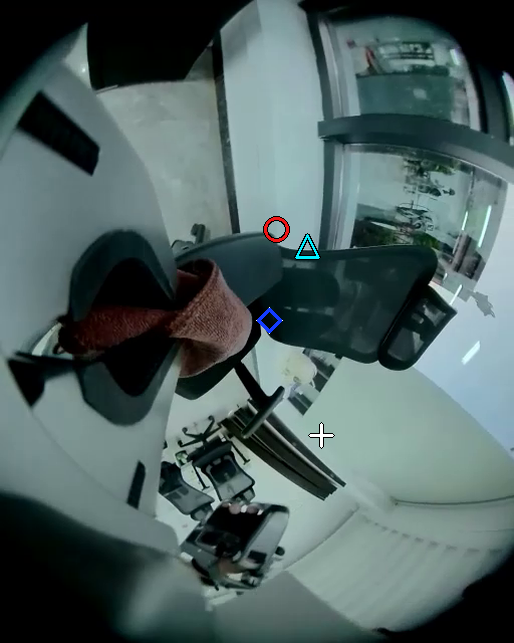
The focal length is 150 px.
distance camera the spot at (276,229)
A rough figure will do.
about 22 inches
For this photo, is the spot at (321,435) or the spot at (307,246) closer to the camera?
the spot at (307,246)
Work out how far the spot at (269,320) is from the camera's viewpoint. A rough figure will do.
about 27 inches
